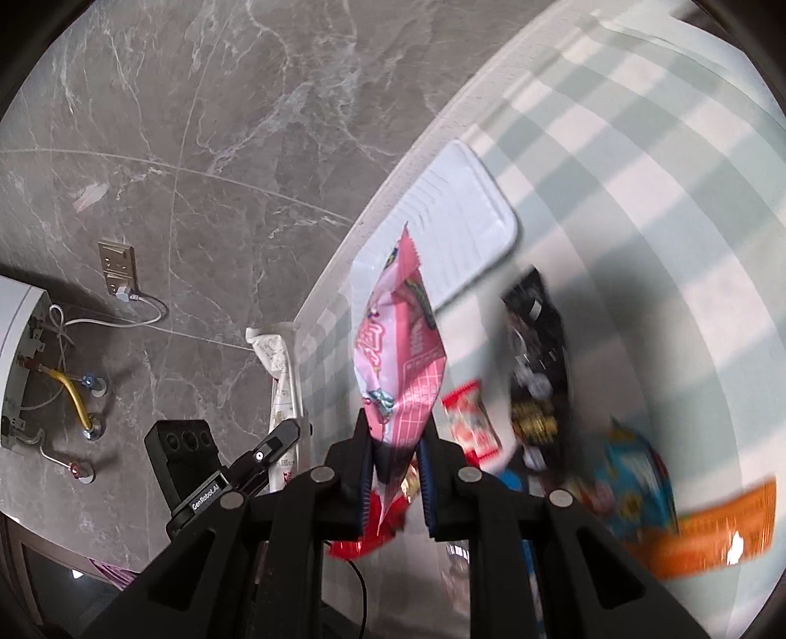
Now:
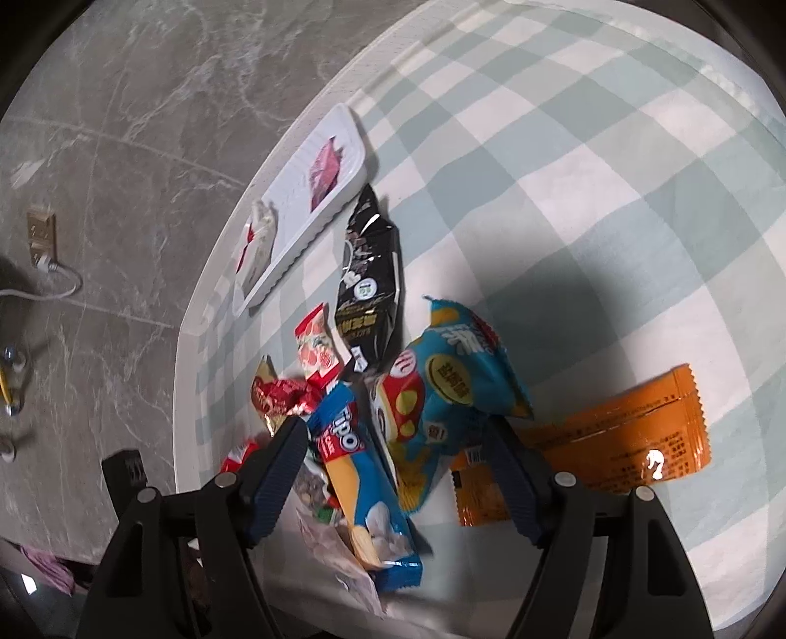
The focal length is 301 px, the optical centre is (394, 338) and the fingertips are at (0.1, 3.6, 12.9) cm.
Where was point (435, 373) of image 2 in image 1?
[623, 505]
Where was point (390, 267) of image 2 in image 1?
[562, 365]
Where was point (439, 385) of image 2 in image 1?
[623, 512]
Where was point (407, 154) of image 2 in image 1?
[556, 223]
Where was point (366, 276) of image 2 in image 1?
[539, 373]
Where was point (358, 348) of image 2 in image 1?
[538, 452]
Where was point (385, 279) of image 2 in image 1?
[560, 380]
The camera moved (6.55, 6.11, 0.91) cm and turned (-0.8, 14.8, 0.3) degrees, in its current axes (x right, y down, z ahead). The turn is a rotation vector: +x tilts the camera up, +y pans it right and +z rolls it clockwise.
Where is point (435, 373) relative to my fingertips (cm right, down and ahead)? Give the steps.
Match in image 1: (623, 505)
Lens distortion: too large to triangulate
Depth ≈ 11.1 cm
Right of the camera = (x - centre x) · depth / focal length = (435 - 394) · 11.1 / 301 = 1.5 cm
Down from the camera = (y - centre y) · depth / focal length = (373 - 338) · 11.1 / 301 = 1.3 cm
From the fingertips = (right, down, depth) - fingertips = (1.5, 1.3, 11.1) - (0.1, 3.6, 12.9) = (1.4, -2.3, -1.8) cm
If I closed now, would that point be between the fingertips? no
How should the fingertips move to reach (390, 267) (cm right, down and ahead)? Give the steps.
Match in image 1: (562, 365)
Lens distortion: large, but it mostly cancels out here
With the camera's turn undone = (562, 365) rotated by (0.8, -14.8, -0.3) degrees = (471, 358)
Shift in y = 358 - 267 = 91 px
Pixels from centre = 358 - 338 = 20 px
Depth = (focal length · move down - pixels from centre · move ahead) / shift = (301 · 6.11 - 20 · 0.91) / 91 = (1839.11 - 18.2) / 91 = 1820.91 / 91 = 20.0 cm
Right of the camera = (x - centre x) · depth / focal length = (390 - 394) · 20.0 / 301 = -0.3 cm
Down from the camera = (y - centre y) · depth / focal length = (267 - 338) · 20.0 / 301 = -4.7 cm
From the fingertips = (right, down, depth) - fingertips = (-0.3, -4.7, 20.0) - (0.1, 3.6, 12.9) = (-0.4, -8.3, 7.1) cm
If I closed now, would that point be between the fingertips? no
